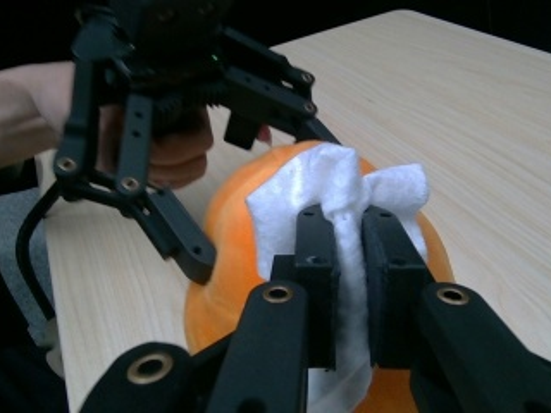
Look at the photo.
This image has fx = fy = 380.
The white tissue at (333, 195) is at a depth of 0.095 m.
Looking through the camera, pixel (536, 40) is about 1.301 m away.
The camera is separated from pixel (133, 49) by 0.170 m.
From the lens, pixel (85, 379) is about 0.224 m away.
